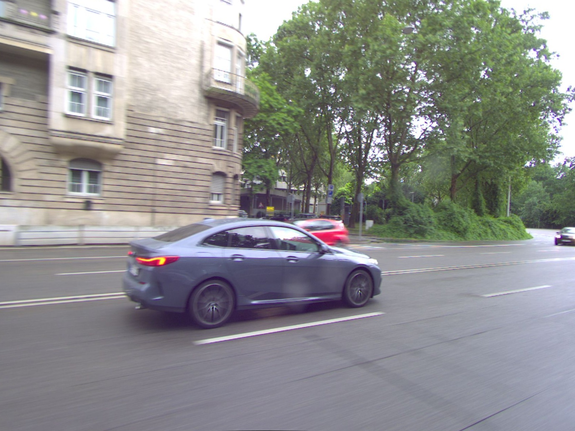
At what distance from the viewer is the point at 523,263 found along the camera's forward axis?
42.0 ft

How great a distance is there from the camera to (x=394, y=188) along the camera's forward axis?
3172 centimetres

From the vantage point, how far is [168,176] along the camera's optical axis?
18380mm

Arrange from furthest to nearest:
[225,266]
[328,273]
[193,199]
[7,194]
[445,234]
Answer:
1. [445,234]
2. [193,199]
3. [7,194]
4. [328,273]
5. [225,266]

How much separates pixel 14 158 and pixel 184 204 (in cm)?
770

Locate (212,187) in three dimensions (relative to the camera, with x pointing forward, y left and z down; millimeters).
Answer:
(20145, 4321, -1538)

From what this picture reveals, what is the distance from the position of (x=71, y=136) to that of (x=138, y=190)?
377cm

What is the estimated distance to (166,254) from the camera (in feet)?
14.3

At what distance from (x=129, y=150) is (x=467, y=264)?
15.5 m

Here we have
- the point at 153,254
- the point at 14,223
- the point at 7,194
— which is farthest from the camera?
the point at 7,194

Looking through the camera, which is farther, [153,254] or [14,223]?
[14,223]

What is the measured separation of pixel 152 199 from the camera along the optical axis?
17913 millimetres

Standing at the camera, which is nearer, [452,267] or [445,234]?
[452,267]

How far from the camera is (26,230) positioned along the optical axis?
42.4 feet

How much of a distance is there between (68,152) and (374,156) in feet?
125

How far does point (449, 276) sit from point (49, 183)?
53.8ft

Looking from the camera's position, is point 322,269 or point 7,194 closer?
point 322,269

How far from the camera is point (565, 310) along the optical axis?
248 inches

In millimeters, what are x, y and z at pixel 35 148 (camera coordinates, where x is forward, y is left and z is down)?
(15084, 11179, -2846)

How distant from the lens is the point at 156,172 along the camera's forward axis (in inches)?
709

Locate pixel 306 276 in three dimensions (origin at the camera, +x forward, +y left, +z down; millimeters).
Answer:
(5461, -280, 900)

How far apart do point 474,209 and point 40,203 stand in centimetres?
4346

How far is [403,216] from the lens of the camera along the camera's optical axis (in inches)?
1233
